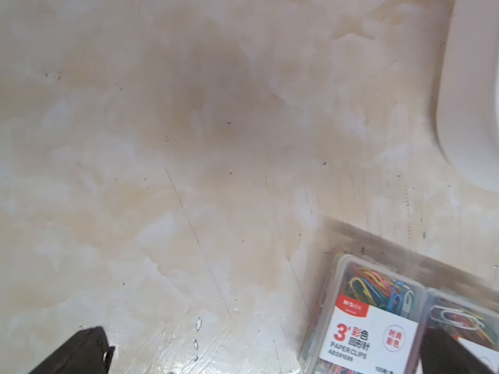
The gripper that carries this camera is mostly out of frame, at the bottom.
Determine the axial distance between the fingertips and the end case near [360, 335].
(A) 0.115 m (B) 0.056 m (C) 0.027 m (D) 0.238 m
(B)
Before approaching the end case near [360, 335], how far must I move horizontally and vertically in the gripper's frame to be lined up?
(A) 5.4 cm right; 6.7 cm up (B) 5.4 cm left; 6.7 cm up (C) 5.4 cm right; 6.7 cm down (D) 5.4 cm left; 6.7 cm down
(C)
